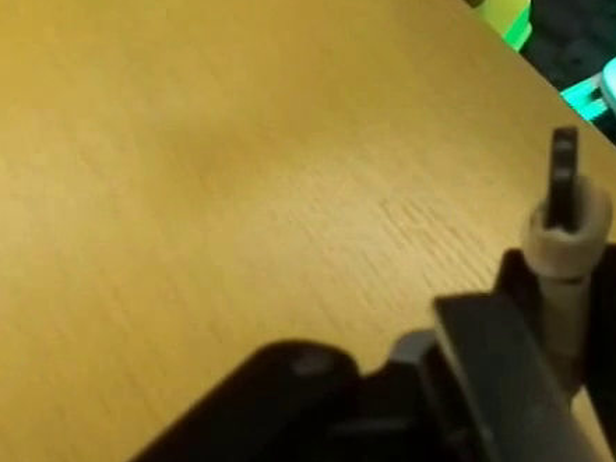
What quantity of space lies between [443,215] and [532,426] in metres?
0.278

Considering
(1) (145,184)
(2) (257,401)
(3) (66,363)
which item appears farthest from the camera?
(1) (145,184)

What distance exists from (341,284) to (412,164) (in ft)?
0.195

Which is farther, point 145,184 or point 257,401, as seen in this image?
point 145,184

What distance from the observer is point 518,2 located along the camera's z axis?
1.875 feet

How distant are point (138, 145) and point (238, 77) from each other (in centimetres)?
5.1

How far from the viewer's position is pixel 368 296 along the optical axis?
0.363 metres

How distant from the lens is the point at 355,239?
1.238 ft

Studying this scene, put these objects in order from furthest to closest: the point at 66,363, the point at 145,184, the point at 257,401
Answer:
the point at 145,184, the point at 66,363, the point at 257,401

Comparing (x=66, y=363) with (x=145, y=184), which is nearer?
(x=66, y=363)

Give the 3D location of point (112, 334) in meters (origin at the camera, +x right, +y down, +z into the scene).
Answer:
(-0.067, 0.036, 0.363)

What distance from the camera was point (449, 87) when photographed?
1.359 feet

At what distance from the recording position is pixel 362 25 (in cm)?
43.7

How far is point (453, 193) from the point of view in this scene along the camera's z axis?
0.385 m

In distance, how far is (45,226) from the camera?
0.392m

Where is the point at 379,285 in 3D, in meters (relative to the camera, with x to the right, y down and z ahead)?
(0.026, 0.019, 0.365)

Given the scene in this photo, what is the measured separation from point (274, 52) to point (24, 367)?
0.165 meters

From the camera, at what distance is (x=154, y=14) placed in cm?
45.2

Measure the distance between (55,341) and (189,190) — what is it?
75mm

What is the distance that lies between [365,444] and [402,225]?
0.266 m

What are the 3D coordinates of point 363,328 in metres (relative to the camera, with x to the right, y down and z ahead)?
(0.020, 0.034, 0.356)

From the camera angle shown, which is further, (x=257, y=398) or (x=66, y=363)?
(x=66, y=363)

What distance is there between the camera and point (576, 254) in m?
0.145
